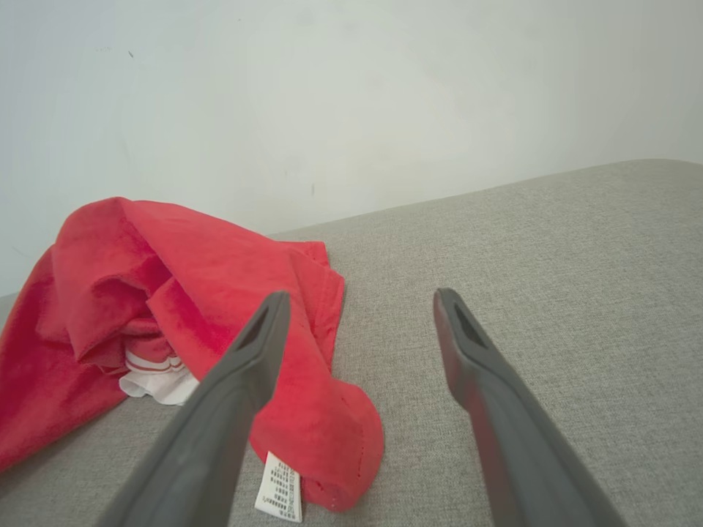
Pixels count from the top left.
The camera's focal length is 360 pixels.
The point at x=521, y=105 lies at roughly 50.7 cm from the camera.
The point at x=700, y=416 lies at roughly 13.7 cm from the camera.
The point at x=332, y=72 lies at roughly 51.5 cm from the camera.
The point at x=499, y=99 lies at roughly 50.7 cm from the camera.
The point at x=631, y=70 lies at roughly 47.1 cm from the camera.
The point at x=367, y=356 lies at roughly 21.6 cm from the camera.
